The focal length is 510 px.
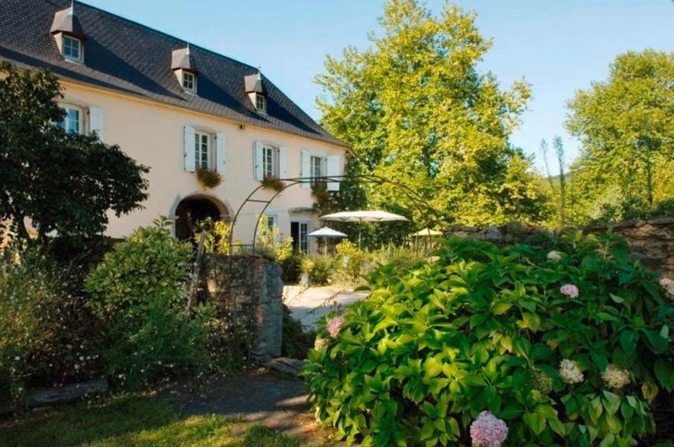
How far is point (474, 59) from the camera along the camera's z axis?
21453mm

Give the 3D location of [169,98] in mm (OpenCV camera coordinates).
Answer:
(-4662, -3479, 14141)

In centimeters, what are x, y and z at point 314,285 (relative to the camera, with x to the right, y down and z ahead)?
(-64, 176, 1435)

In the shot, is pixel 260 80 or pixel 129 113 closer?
pixel 129 113

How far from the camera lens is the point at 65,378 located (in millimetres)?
4418

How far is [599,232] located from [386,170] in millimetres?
17721

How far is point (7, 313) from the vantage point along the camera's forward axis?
3.85 m

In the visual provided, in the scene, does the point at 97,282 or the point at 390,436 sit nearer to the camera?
the point at 390,436

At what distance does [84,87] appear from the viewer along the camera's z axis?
11984 millimetres

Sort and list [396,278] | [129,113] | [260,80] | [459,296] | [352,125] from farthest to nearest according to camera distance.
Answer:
[352,125] → [260,80] → [129,113] → [396,278] → [459,296]

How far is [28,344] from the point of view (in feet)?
13.1

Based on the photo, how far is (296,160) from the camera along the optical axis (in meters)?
18.5

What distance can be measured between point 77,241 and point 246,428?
3379 mm

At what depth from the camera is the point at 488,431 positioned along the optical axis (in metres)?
2.36

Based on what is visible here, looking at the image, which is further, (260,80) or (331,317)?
(260,80)

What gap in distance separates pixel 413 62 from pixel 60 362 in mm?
20471

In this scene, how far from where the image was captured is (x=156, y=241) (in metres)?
5.39

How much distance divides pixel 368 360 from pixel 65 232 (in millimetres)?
4305

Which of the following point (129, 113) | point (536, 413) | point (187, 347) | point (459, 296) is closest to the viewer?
point (536, 413)

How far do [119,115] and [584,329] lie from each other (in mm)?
12695

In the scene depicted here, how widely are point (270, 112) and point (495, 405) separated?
17320 mm

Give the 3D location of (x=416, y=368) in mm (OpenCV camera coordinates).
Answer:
(437, 791, 2768)

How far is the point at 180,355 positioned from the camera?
4652 millimetres
